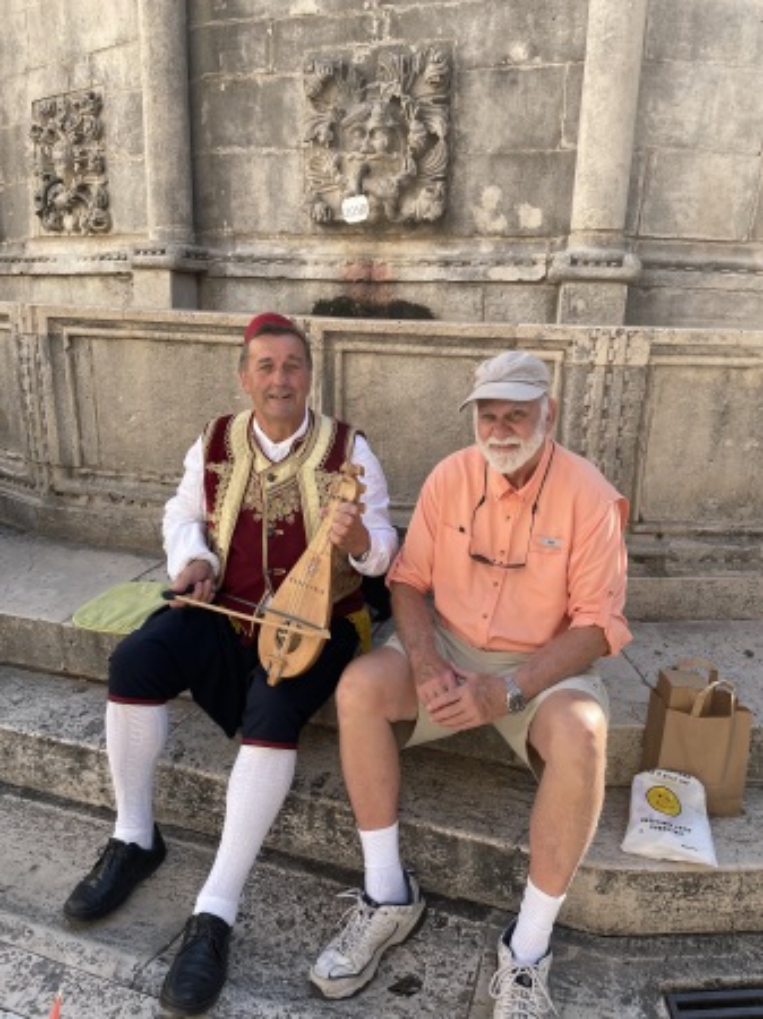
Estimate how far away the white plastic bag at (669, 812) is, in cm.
233.0
